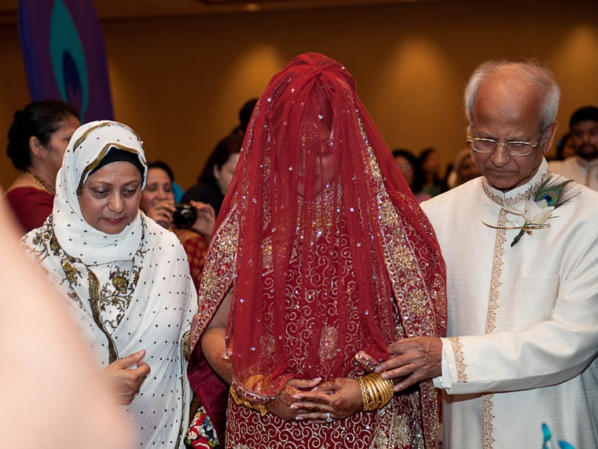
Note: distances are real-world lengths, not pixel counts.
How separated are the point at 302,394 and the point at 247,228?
44 cm

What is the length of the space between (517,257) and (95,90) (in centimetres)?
254

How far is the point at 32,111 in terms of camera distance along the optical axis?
8.31 feet

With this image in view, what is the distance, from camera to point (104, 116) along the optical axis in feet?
12.2

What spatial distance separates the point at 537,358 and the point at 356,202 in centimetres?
60

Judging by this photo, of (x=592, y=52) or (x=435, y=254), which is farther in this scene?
(x=592, y=52)

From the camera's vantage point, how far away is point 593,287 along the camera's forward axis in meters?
1.72

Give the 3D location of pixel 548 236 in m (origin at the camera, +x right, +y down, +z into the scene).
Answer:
(0.67, 0.03, 1.83)

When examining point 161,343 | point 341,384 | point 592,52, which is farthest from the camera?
point 592,52

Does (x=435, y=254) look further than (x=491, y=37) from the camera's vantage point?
No

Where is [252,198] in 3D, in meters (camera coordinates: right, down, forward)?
(-0.12, -0.07, 1.75)

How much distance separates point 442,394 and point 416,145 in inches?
267

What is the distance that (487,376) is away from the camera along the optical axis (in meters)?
1.71

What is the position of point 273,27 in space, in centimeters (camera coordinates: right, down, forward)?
(-33, -255, 876)

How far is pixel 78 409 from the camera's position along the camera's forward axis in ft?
1.43

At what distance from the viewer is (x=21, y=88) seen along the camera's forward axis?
9.19 m

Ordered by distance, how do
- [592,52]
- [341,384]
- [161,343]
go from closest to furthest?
[341,384], [161,343], [592,52]

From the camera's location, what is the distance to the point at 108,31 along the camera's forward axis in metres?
9.05

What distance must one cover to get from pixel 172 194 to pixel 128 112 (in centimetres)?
565

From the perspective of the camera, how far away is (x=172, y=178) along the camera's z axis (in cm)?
441

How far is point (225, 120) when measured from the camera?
29.4ft

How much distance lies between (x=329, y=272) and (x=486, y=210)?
54 cm

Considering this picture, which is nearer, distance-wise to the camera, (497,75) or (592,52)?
(497,75)
